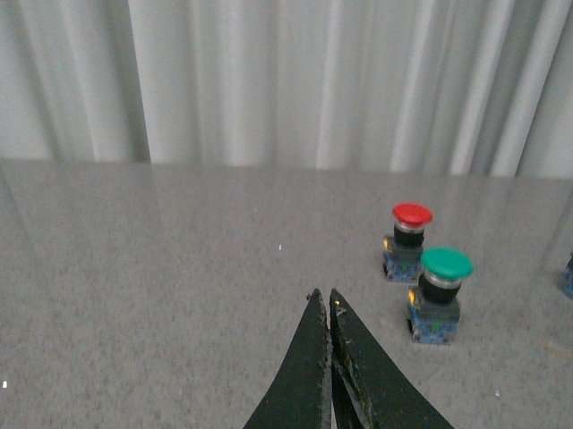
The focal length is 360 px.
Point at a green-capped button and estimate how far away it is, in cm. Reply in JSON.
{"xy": [446, 263], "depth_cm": 27.0}
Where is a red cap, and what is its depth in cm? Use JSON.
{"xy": [413, 214], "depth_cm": 34.6}
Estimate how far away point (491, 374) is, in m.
0.274
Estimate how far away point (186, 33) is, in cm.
60.6
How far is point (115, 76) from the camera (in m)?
0.634
